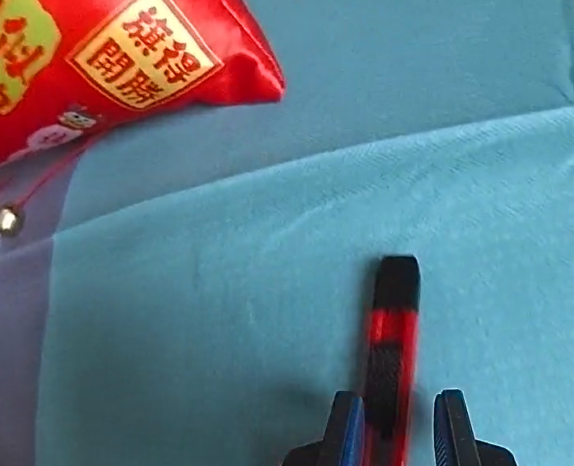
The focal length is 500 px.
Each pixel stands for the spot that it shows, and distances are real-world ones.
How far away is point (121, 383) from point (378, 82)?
0.490 feet

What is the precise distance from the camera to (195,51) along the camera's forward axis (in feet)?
0.60

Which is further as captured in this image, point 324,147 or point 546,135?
point 324,147

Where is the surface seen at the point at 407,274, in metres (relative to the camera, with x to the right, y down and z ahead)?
(0.035, 0.012, 0.141)

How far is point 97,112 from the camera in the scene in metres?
0.20

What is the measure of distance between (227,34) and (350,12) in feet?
0.21

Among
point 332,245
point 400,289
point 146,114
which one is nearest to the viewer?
point 400,289

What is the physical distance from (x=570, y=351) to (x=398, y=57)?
0.428ft

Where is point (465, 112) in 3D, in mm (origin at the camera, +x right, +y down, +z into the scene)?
(61, -43, 164)

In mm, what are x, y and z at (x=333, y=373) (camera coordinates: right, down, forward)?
(13, 41, 142)

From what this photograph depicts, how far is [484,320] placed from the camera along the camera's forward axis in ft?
0.43

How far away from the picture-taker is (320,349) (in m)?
0.15

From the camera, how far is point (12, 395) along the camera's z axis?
0.649ft

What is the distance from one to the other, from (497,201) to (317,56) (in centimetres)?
10.6

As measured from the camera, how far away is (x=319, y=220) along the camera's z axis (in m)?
0.17

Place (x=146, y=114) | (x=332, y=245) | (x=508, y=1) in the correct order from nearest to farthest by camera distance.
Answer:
1. (x=332, y=245)
2. (x=508, y=1)
3. (x=146, y=114)

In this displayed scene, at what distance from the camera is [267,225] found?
0.17 meters

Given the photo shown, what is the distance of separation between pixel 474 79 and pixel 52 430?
8.49 inches

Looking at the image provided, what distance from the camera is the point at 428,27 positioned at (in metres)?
0.19

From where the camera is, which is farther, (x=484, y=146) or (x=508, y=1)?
(x=508, y=1)

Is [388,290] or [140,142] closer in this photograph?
[388,290]

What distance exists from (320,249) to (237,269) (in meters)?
0.03

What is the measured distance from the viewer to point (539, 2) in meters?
0.18
